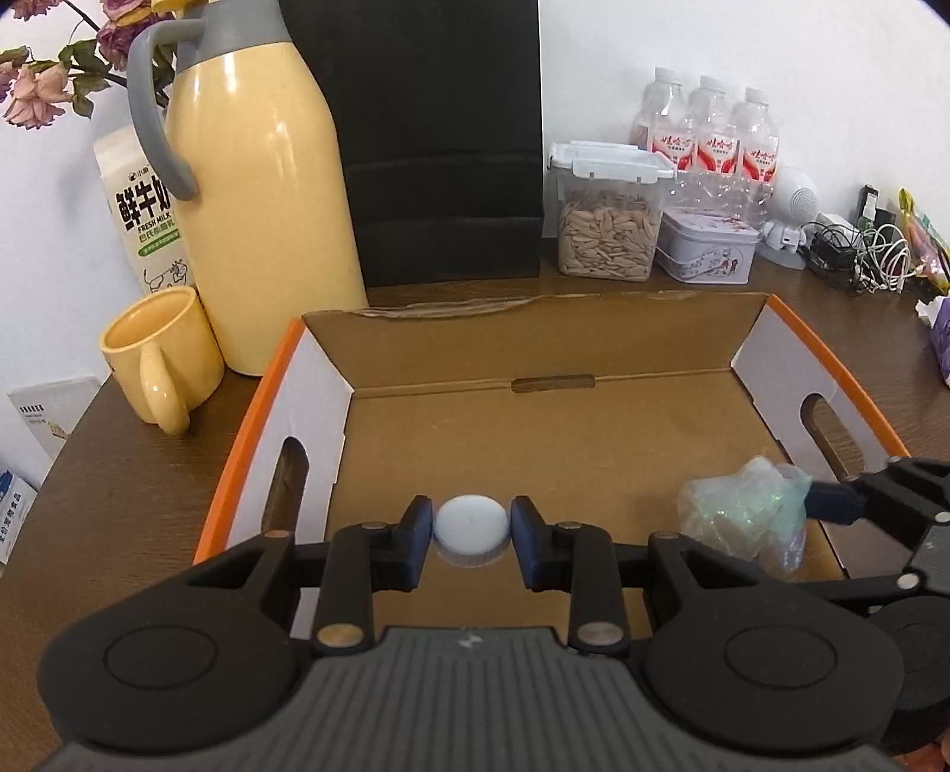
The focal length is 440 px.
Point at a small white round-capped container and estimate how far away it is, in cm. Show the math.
Position in the image: (472, 522)
Edge pixels: (472, 494), (472, 567)
Span in pixels = 567 − 494 = 73 px
Real span ≈ 2.3 cm
Depth = focal length × real span / span in pixels = 440 × 2.3 / 73 = 13.9 cm
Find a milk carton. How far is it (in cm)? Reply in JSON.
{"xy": [139, 208], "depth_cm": 29.8}
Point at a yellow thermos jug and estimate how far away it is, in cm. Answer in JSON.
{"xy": [268, 196], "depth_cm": 25.0}
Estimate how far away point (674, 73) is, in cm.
35.9
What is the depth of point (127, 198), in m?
0.284
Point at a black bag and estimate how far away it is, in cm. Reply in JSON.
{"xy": [439, 142], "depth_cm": 35.2}
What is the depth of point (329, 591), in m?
0.072
